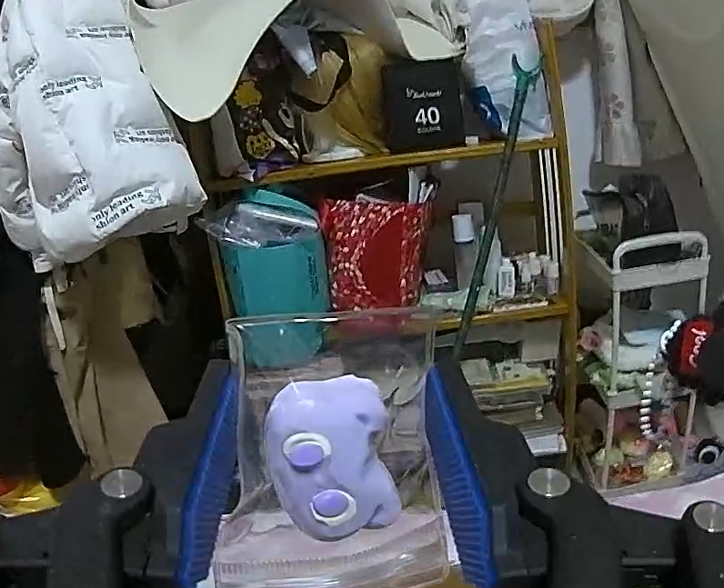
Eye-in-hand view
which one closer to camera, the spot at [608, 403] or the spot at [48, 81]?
The spot at [48, 81].
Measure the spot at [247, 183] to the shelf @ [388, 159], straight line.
26.4 cm.
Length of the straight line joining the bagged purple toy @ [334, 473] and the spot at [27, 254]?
95.3 cm.
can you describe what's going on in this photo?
a gripper is holding up a clear pouch with a squishy-looking item inside, in a cluttered room. behind it there's a wooden rack packed with bags, bottles and other bits, with clothes hanging on the left and a small trolley on the right.
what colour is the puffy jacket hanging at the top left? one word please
white
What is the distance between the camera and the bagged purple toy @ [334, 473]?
11.7 cm.
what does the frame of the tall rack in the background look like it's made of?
wood
